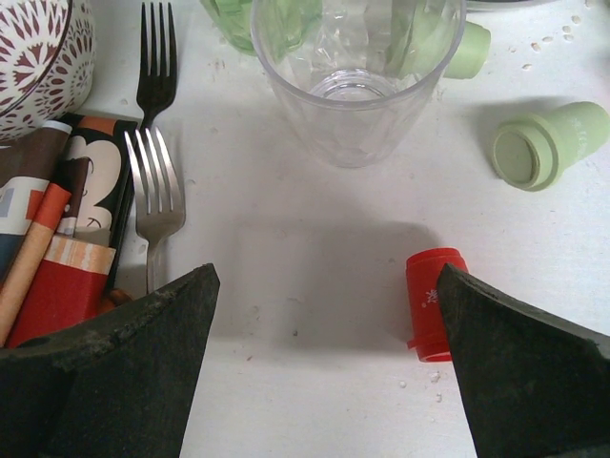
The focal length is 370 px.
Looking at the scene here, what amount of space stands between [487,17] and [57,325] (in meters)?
0.268

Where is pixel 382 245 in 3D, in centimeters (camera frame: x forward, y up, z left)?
(18.1, -0.7, -3.7)

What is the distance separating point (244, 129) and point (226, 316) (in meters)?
0.100

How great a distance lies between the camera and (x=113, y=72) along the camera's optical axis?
222 millimetres

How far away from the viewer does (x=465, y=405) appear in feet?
0.372

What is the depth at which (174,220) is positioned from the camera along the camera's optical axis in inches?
7.66

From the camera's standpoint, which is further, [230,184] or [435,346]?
[230,184]

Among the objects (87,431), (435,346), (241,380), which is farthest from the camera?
(241,380)

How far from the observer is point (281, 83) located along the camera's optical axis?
0.431ft

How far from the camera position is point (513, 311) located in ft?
0.296

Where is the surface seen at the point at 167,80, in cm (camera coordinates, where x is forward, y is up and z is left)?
(21.5, 8.7, 8.0)

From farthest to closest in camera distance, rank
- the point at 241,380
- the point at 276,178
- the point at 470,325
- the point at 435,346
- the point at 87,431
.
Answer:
1. the point at 276,178
2. the point at 241,380
3. the point at 435,346
4. the point at 470,325
5. the point at 87,431

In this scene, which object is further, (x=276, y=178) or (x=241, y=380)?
(x=276, y=178)

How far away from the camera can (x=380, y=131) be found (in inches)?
5.97

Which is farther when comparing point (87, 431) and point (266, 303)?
point (266, 303)

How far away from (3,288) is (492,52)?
0.269 m

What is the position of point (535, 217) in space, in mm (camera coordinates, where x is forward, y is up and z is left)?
(175, 6, -109)

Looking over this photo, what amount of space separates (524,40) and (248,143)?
15.9 centimetres

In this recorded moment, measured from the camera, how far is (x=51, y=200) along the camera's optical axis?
0.180m

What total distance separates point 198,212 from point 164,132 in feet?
0.175

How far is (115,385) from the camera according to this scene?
0.243 ft

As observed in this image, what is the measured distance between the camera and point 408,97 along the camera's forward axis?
0.129 metres

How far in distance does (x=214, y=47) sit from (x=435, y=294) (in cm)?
18.6
